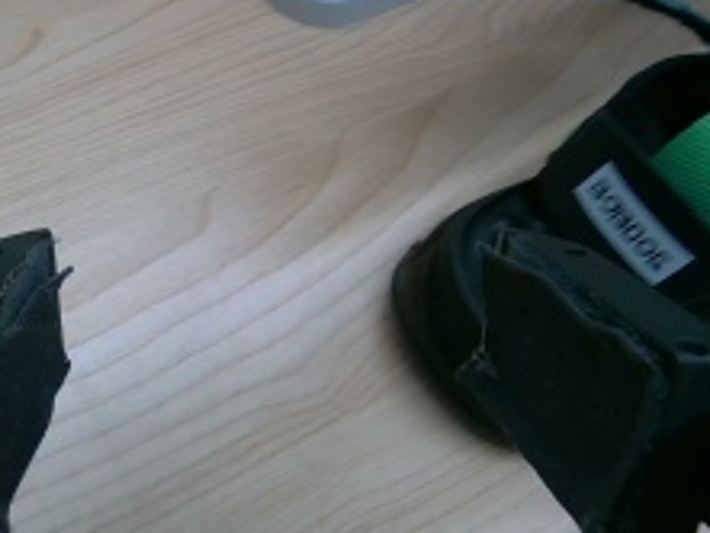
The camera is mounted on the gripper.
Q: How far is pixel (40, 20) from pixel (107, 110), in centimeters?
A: 5.4 cm
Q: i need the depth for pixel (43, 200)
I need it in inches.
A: 8.1 in
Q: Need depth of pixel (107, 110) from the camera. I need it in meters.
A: 0.232 m
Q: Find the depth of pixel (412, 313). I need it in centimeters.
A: 20.3 cm
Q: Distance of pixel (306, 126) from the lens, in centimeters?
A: 24.9 cm
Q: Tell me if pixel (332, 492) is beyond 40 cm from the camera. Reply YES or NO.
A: NO
